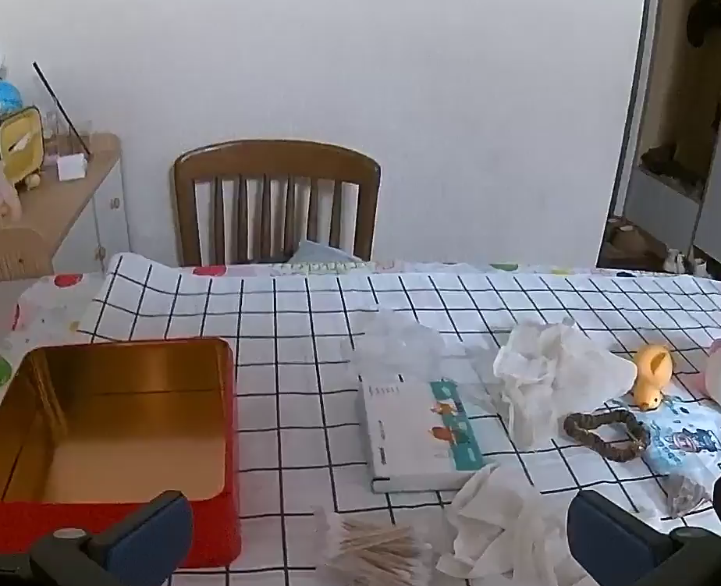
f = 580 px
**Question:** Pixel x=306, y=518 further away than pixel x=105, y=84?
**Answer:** No

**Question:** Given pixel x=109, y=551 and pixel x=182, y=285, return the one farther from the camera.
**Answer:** That would be pixel x=182, y=285.

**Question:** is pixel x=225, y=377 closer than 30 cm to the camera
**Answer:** No

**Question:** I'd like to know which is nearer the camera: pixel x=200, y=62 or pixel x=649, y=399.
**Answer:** pixel x=649, y=399

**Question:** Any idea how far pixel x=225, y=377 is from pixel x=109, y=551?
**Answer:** Best guess: 35.0 cm.

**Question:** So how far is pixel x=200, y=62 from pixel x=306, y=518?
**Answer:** That's roughly 111.5 cm.

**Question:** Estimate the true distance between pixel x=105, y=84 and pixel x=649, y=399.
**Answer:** Estimated: 123.3 cm.

